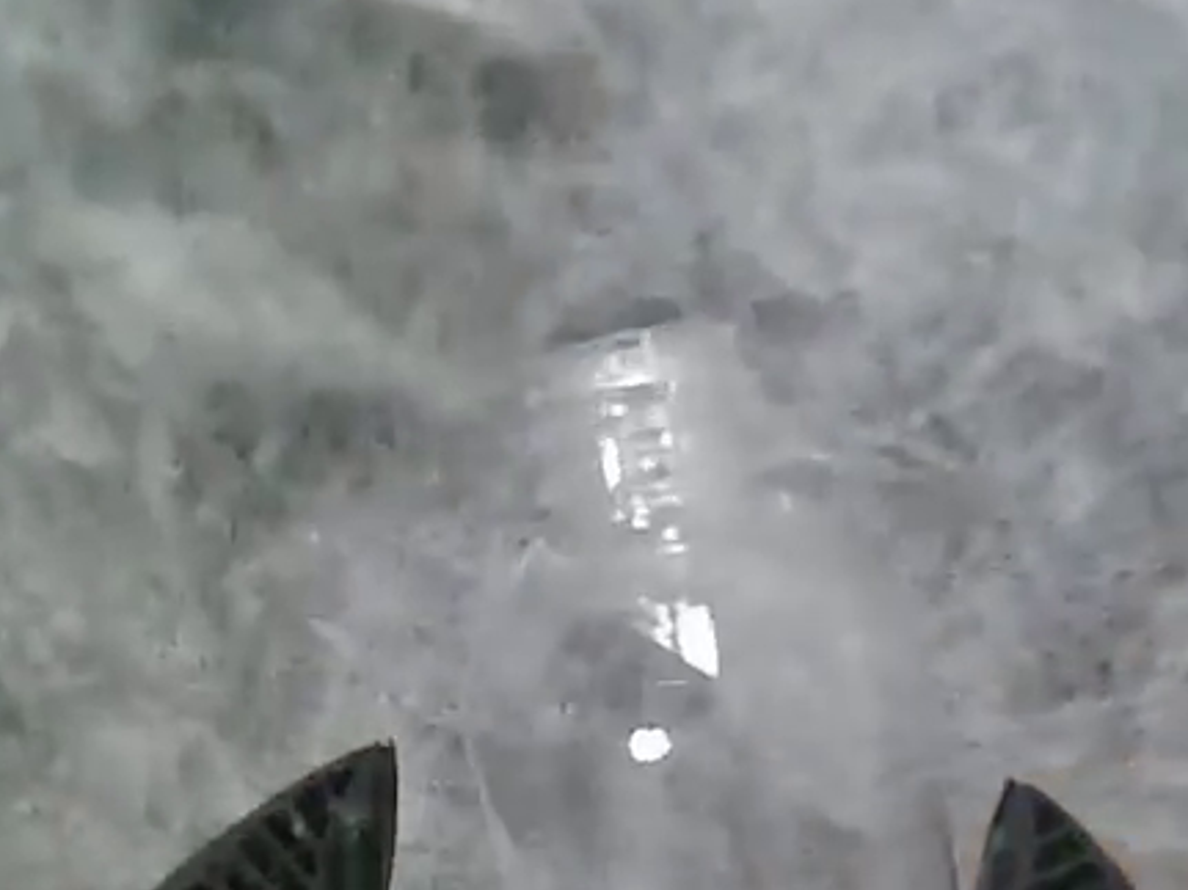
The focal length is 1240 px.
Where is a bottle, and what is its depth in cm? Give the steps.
Pixel: (723, 833)
Edges: (505, 846), (907, 751)
Span in pixels = sqrt((907 - 505)**2 + (846 - 751)**2) = 413 px
Actual span ~ 4.7 cm
Distance from the camera = focal length * actual span / span in pixels = 1240 * 4.7 / 413 = 14.1 cm
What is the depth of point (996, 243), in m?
0.12
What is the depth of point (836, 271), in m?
0.12
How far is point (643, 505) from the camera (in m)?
0.13
